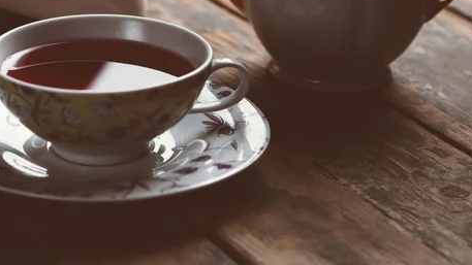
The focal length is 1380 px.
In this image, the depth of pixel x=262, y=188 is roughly 615 millimetres.
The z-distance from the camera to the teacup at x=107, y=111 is 575 millimetres.
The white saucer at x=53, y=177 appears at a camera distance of 584 millimetres.
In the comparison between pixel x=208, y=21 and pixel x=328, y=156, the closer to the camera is pixel x=328, y=156.
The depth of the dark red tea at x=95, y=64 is 629 millimetres.
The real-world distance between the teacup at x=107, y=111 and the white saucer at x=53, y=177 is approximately 38 millimetres.
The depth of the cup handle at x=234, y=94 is 633 millimetres.
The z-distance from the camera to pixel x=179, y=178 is 584 millimetres.
